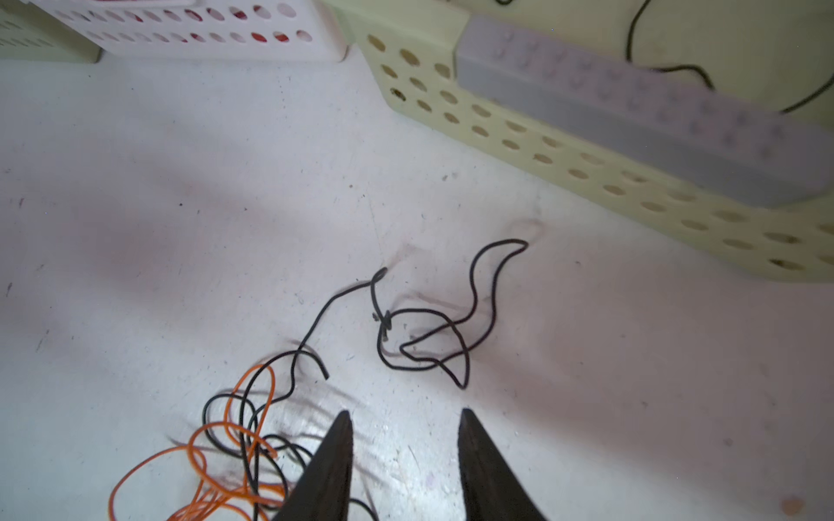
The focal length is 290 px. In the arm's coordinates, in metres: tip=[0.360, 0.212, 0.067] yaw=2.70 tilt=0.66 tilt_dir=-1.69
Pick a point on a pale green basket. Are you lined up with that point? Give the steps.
Pale green basket: at (406, 33)
Where the gripper would land if lowered straight down: (422, 383)
Gap right in the image ≈ 0.009 m, ignoring height (the point only appears left of the landing spot because of the viewpoint)
Gap up in the image ≈ 0.104 m
Image right, in the arm's axes = (cos(yaw), sin(yaw)) = (cos(2.70), sin(2.70)) = (-0.904, 0.427)
Image up, in the arm's axes = (-sin(yaw), cos(yaw)) = (-0.427, -0.904)
Move = gap right * image right + gap up * image up = 0.009 * (-0.904, 0.427) + 0.104 * (-0.427, -0.904) = (-0.053, -0.090) m
New position = tip + move = (0.360, 0.212) + (-0.053, -0.090) = (0.307, 0.122) m
Length of the move = sqrt((-0.053)^2 + (-0.090)^2) = 0.104 m
Lined up (within 0.02 m)? 0.104 >= 0.02, so no
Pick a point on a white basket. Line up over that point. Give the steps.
White basket: at (236, 29)
Where the gripper would land if lowered straight down: (422, 383)
Gap right in the image ≈ -0.098 m
Gap up in the image ≈ 0.178 m
Image right, in the arm's axes = (cos(yaw), sin(yaw)) = (cos(2.70), sin(2.70)) = (-0.904, 0.427)
Image up, in the arm's axes = (-sin(yaw), cos(yaw)) = (-0.427, -0.904)
Move = gap right * image right + gap up * image up = -0.098 * (-0.904, 0.427) + 0.178 * (-0.427, -0.904) = (0.013, -0.203) m
New position = tip + move = (0.360, 0.212) + (0.013, -0.203) = (0.373, 0.009) m
Length of the move = sqrt(0.013^2 + (-0.203)^2) = 0.203 m
Already lined up (within 0.02 m)? 0.203 >= 0.02, so no
